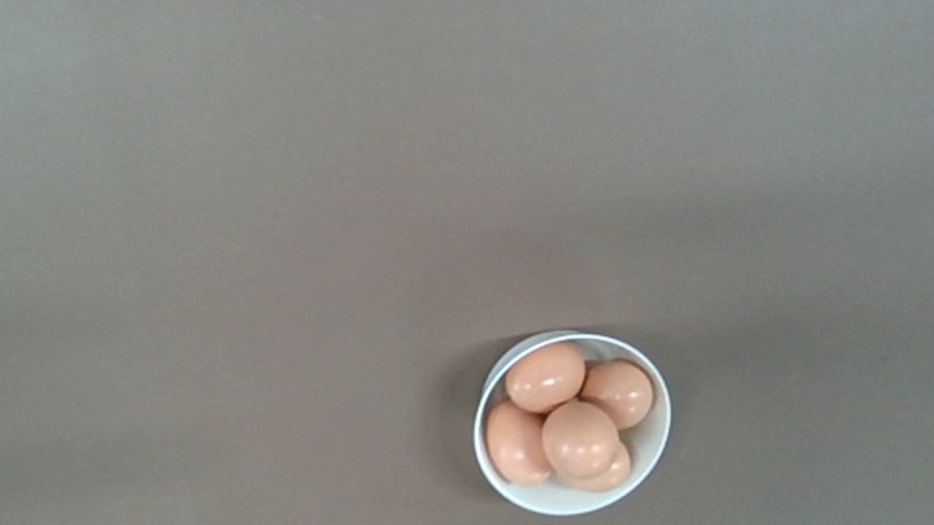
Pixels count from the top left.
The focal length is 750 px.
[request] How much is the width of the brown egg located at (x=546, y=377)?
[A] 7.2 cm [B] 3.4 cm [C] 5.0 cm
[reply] B
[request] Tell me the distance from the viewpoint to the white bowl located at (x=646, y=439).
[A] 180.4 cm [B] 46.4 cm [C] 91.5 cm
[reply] B
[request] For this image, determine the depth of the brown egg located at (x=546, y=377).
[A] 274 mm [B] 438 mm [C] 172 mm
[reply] B
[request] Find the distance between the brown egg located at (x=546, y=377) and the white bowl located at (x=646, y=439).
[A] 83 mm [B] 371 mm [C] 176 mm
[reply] A
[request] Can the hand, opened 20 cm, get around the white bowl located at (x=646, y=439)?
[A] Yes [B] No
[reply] A
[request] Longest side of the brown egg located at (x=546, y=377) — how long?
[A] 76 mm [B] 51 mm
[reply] B
